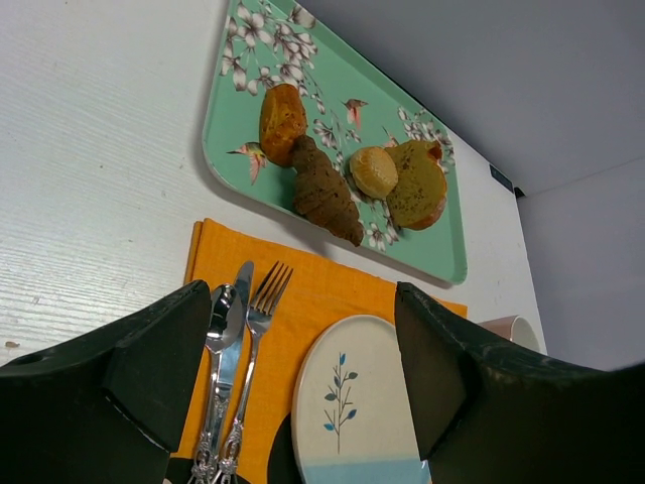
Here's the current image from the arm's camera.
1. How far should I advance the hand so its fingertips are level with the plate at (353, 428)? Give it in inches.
1.0 in
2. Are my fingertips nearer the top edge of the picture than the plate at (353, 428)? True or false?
true
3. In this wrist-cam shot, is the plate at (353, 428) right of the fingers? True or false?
true
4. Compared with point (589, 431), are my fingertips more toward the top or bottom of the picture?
top
